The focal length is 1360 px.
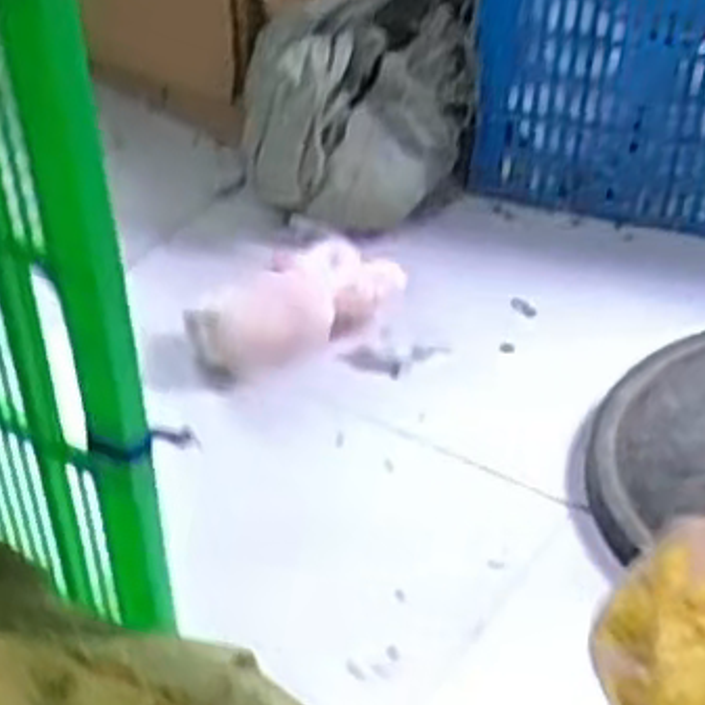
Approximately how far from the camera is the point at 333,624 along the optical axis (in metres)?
1.411

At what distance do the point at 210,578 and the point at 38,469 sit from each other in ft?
1.355

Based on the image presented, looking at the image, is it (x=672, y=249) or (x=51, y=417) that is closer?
(x=51, y=417)

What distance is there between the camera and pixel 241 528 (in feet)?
4.538

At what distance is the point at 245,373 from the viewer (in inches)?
58.24

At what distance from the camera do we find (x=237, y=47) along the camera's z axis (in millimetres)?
1740

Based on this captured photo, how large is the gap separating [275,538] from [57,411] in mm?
470

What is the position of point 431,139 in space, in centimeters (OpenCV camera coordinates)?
(9.1, -24.7, 165.0)

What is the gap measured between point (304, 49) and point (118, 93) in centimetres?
36.1

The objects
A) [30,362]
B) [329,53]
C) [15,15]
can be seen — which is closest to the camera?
[15,15]

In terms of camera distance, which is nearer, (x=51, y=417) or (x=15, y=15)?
(x=15, y=15)

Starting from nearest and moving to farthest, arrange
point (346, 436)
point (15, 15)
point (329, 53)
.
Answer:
1. point (15, 15)
2. point (346, 436)
3. point (329, 53)

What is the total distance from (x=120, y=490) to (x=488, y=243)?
30.20 inches

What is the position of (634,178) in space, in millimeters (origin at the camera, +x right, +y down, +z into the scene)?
(335, -203, 1692)

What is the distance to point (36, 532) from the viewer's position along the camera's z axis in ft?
3.451

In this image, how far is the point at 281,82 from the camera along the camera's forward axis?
5.352 ft

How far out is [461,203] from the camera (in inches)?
67.35

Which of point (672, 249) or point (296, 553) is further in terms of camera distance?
point (672, 249)

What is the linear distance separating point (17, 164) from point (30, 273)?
0.083m

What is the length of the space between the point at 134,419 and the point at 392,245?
71.5 centimetres

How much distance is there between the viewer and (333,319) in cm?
146.7

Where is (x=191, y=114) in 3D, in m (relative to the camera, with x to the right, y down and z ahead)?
(-0.216, -0.314, 1.852)

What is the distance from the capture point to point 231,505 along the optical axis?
1.374m
